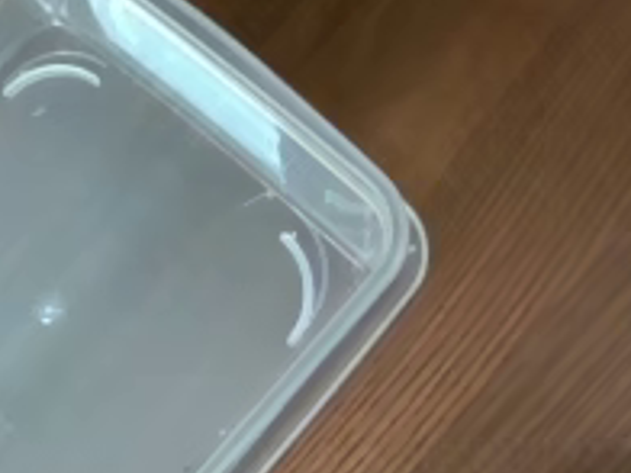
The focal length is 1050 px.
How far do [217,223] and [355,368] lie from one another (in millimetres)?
68

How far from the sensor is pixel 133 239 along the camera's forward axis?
38.0 cm

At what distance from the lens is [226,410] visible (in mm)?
368

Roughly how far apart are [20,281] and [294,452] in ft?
0.38

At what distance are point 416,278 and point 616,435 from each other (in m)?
0.11

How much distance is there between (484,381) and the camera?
0.37 metres

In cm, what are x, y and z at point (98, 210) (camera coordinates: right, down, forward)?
(-8.0, -0.9, 38.3)

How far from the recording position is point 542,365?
14.44 inches

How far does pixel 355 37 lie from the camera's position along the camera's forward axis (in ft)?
1.28

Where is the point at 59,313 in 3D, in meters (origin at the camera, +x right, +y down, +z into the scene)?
(-0.093, 0.029, 0.378)

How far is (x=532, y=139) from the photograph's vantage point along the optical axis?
379 millimetres

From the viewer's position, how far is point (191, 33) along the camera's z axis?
290 mm

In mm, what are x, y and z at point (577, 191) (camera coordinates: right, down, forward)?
(81, -15, 375)

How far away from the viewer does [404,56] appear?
0.39 m

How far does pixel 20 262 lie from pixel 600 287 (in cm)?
19.6

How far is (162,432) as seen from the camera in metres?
0.37
